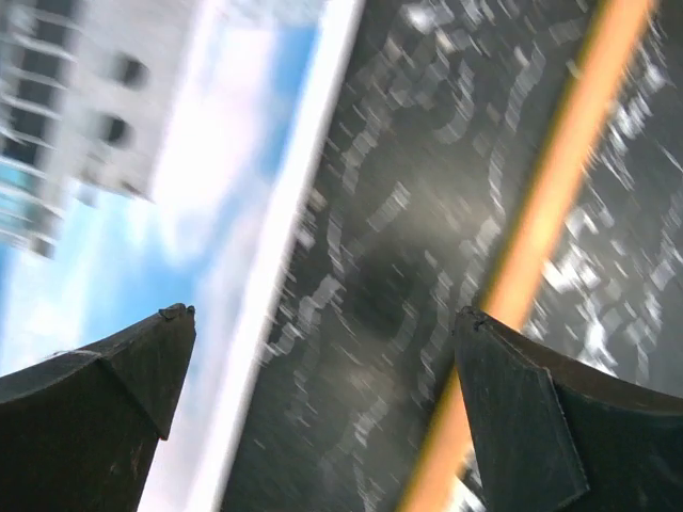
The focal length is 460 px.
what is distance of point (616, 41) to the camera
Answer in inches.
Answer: Around 8.7 inches
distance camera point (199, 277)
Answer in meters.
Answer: Around 0.261 meters
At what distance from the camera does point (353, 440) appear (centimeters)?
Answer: Around 25.3 centimeters
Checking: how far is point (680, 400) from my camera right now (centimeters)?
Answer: Around 7.5 centimeters
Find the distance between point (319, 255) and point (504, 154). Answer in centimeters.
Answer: Around 11.0 centimeters
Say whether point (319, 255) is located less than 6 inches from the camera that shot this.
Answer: No
